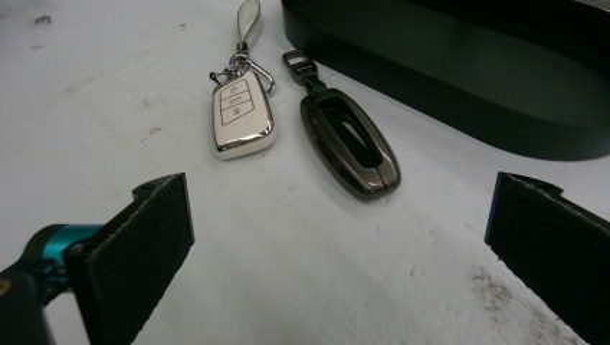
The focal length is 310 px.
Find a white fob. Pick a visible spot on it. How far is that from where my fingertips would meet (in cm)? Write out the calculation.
Where the fingertips would meet: at (329, 190), depth ~ 11.2 cm
White fob: at (245, 125), depth ~ 19.8 cm
Ahead = object depth - fingertip depth = 19.8 - 11.2 = 8.6 cm
Right of the fingertips ~ -4.6 cm
Down from the fingertips ~ -3.6 cm
Total distance = sqrt(ahead**2 + right**2 + down**2) = sqrt(8.6**2 + (-4.6)**2 + (-3.6)**2) = 10.4 cm
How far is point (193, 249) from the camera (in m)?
0.16
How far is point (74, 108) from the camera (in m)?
0.23
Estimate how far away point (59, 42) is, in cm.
29.7
